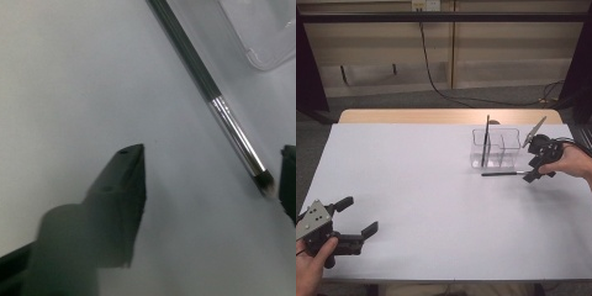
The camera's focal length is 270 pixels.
I want to know how far the silver ferrule at (218,111) is from the camera. Round it. 0.13 m
How far is the surface at (126,32) from me, looking through this camera? Round it. 0.13 m
Judging from the image, how far is the surface at (65,165) from the silver ferrule at (218,111)? Round it. 0.08 m
